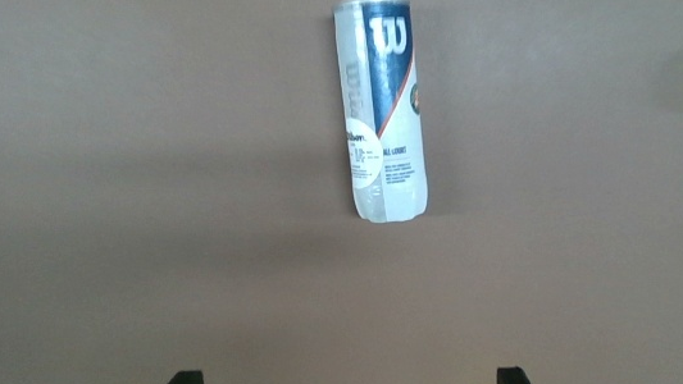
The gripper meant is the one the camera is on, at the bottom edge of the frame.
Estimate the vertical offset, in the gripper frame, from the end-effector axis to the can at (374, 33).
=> Up: 17.0 centimeters.
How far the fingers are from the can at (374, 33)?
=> 34.0 centimeters.
